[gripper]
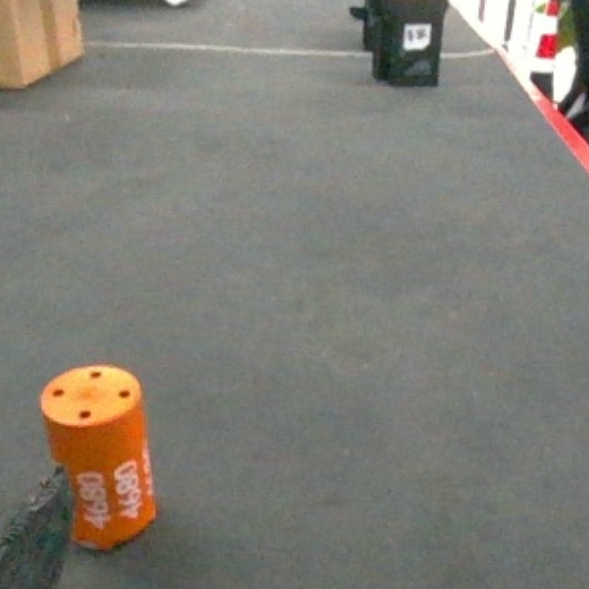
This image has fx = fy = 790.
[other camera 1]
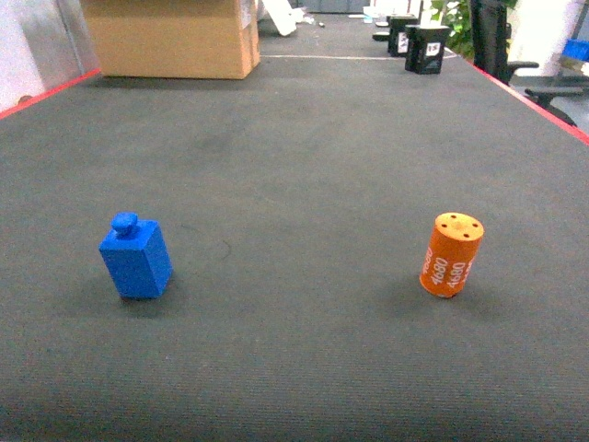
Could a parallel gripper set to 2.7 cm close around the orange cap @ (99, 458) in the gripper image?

no

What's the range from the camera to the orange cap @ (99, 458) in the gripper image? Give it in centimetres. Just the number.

35.4

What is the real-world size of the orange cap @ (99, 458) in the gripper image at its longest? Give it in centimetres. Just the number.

8.7

